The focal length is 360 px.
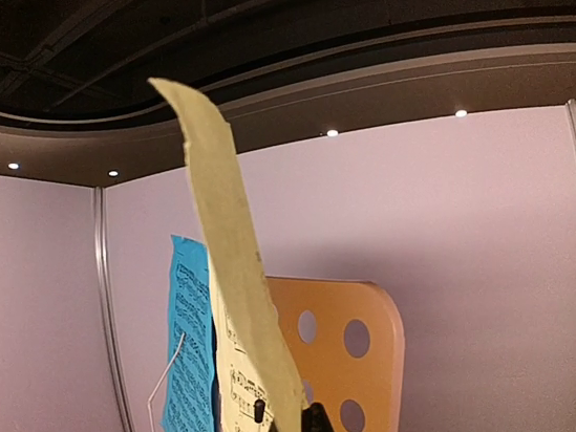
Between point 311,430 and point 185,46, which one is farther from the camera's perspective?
point 185,46

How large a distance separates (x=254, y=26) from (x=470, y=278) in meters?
2.555

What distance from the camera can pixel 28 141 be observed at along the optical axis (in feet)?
7.966

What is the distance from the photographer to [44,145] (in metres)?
2.563

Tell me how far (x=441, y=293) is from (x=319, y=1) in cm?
241.1

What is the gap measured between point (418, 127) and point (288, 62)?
1827mm

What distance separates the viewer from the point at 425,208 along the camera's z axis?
0.603 meters

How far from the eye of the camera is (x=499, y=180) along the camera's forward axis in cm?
54.7

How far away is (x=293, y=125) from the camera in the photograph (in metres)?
2.857

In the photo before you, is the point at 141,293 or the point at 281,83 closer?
the point at 141,293

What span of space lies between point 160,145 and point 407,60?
6.962 ft

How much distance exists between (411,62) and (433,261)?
205.8 centimetres

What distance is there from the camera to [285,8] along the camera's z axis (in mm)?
2358

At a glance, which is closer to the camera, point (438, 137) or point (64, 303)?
point (438, 137)

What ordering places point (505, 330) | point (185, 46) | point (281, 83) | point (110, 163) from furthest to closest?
point (110, 163) → point (185, 46) → point (281, 83) → point (505, 330)

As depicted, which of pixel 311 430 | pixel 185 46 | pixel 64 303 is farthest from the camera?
pixel 185 46

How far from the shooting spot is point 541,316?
0.505m

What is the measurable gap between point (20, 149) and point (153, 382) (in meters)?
2.793

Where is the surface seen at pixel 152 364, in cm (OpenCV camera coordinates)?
(-37.5, 40.5, 87.4)

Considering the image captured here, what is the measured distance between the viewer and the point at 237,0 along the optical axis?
80.90 inches

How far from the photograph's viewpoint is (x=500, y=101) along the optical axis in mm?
2313

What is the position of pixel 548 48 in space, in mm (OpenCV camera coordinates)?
(1876, -1235, 1906)

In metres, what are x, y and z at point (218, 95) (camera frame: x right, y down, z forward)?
(-0.525, -0.909, 2.564)
